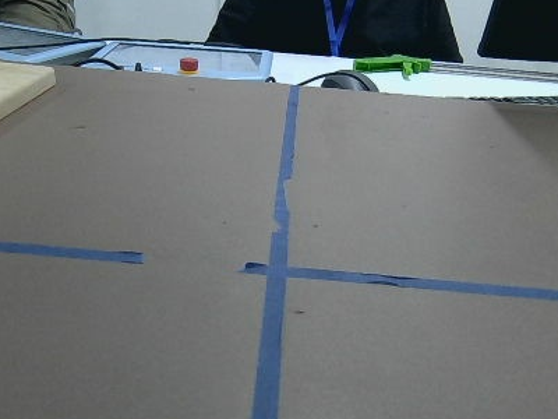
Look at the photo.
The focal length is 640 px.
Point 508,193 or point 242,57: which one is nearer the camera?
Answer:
point 508,193
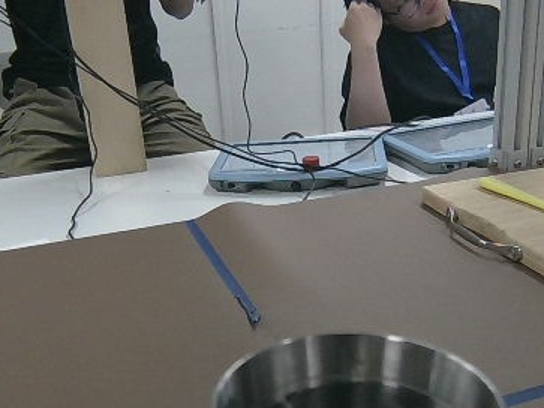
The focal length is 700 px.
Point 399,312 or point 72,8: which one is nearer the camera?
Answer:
point 399,312
